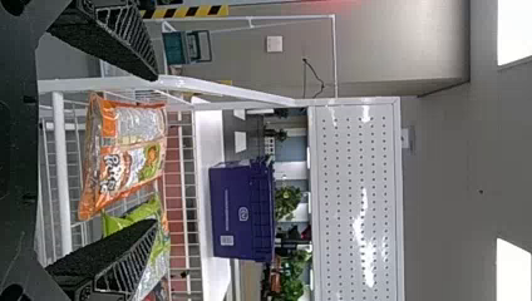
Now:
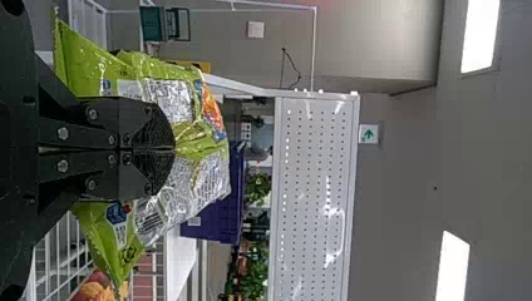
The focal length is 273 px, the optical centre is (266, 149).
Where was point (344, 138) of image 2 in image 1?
[386, 145]
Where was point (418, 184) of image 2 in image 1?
[460, 189]
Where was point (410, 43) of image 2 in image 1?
[437, 40]
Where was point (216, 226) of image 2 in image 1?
[249, 244]
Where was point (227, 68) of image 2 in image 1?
[249, 84]
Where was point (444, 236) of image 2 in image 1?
[498, 244]
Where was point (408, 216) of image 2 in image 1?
[452, 223]
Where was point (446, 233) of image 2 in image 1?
[500, 241]
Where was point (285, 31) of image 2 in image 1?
[304, 43]
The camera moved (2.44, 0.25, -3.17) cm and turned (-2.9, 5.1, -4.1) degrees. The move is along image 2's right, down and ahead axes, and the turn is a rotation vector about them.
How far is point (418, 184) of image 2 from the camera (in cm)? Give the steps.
In image 1: (460, 189)
Lens distortion: small
With the camera's turn undone = (460, 189) rotated by (2.9, -5.1, 4.1) degrees = (422, 185)
Disparity in x = 422 - 418 = 4 px, too small to triangulate
Depth by eye ≈ 244.2 cm
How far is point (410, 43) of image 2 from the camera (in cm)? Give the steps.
In image 1: (437, 40)
Lens distortion: small
With the camera's turn undone = (437, 40) rotated by (2.9, -5.1, 4.1) degrees = (415, 41)
Disparity in x = 415 - 410 = 5 px, too small to triangulate
Depth by eye ≈ 220.5 cm
